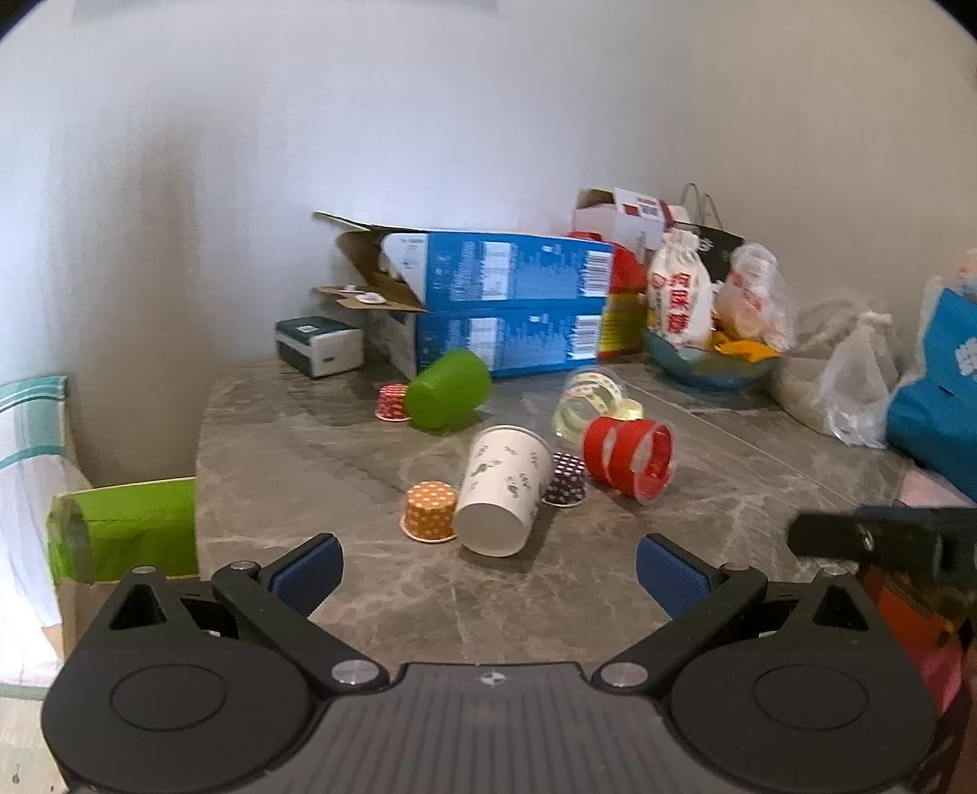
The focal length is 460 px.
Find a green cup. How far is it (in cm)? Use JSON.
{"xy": [452, 387], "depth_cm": 49.0}
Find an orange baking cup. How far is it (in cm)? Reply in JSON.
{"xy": [428, 508], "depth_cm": 32.7}
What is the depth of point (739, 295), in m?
0.626
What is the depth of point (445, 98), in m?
0.671
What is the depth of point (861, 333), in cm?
57.4
